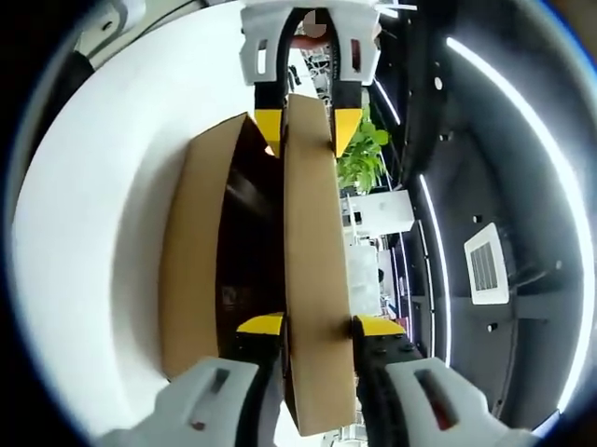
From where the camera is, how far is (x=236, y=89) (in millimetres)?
319

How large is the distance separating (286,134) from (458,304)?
4129 mm

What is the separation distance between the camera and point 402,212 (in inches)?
202.36

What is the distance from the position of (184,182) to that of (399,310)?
242.01 inches

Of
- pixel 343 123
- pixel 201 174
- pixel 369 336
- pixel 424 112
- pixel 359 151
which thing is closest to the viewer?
pixel 369 336

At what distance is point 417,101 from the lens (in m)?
3.17

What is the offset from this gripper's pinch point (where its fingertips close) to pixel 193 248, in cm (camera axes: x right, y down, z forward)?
(-11.1, -3.8, 1.8)

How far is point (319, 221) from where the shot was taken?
128 mm

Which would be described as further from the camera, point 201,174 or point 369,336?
point 201,174

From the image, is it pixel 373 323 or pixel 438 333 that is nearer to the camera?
pixel 373 323

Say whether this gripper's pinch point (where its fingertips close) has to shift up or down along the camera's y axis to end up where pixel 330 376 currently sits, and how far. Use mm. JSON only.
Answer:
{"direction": "down", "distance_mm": 32}

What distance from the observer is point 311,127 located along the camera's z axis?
0.17 metres

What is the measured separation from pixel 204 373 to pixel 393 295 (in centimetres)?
598.4

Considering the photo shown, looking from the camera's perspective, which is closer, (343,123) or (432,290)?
(343,123)

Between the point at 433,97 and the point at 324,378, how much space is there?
429.9 centimetres

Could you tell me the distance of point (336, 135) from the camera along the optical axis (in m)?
0.15

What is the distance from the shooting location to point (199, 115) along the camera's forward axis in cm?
22.3

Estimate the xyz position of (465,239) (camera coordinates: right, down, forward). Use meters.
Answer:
(2.674, 0.214, 2.650)

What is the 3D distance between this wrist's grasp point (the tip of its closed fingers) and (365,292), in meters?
1.11

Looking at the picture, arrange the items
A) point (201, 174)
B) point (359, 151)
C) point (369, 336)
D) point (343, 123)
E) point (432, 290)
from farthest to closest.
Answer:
point (432, 290) → point (359, 151) → point (201, 174) → point (343, 123) → point (369, 336)

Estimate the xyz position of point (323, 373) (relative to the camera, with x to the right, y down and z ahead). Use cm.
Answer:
(0.7, 8.5, 9.0)

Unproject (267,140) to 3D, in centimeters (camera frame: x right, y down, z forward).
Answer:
(-3.7, -7.3, 15.0)

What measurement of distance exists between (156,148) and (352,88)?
0.21m

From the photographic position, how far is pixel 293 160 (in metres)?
0.15

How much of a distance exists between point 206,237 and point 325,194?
0.10 meters

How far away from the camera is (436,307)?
378.2cm

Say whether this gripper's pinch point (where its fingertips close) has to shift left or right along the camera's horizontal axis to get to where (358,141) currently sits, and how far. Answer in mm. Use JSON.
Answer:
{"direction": "right", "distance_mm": 153}
